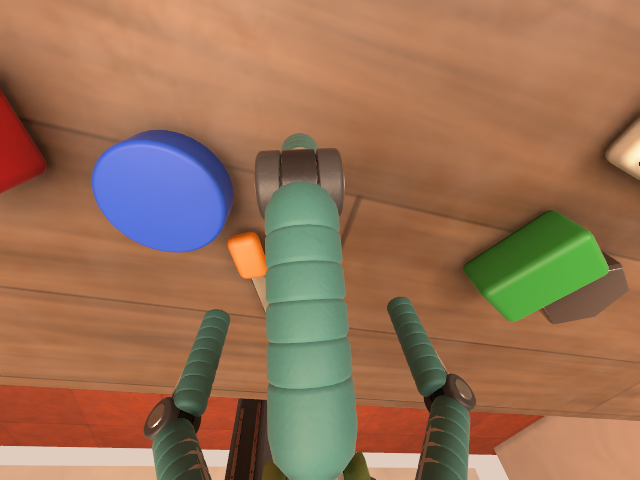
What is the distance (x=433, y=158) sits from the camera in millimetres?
173

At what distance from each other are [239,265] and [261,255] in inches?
0.69

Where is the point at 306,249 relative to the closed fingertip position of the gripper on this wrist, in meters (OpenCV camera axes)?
(0.004, -0.013, -0.090)

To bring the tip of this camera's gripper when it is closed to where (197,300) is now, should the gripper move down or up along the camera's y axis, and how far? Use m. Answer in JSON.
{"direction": "down", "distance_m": 0.038}

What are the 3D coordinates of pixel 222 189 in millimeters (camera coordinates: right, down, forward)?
(-57, -29, 155)

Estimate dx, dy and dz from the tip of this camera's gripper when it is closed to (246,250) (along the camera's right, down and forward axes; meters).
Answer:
(-0.045, -0.007, 0.052)

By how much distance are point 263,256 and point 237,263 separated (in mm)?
19

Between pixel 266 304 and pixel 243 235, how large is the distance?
0.07m

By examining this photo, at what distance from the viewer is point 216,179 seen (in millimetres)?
150

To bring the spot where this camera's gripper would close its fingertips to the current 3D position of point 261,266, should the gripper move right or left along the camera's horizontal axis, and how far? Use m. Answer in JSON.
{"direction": "left", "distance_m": 0.036}

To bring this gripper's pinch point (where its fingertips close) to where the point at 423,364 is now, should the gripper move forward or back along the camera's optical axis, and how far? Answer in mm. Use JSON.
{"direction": "back", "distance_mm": 18}

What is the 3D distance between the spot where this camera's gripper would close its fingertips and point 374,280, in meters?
0.12

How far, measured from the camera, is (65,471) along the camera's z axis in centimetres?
240.1

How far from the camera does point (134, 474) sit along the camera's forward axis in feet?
8.20

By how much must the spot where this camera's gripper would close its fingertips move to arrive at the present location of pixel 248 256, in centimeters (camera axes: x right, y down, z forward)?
(-4.4, -0.3, 5.5)

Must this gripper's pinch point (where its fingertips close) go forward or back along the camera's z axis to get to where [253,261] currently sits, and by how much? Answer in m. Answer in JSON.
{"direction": "forward", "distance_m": 0.058}

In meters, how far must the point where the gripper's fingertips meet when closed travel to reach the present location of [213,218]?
0.07

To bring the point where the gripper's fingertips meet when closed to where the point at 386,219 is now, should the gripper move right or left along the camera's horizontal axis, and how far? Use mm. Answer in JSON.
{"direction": "right", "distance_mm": 56}

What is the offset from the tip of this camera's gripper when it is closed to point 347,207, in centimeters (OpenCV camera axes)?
(2.6, -3.8, 5.7)

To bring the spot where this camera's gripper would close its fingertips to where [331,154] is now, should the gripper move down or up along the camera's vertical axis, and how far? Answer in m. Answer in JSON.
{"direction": "up", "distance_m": 0.030}
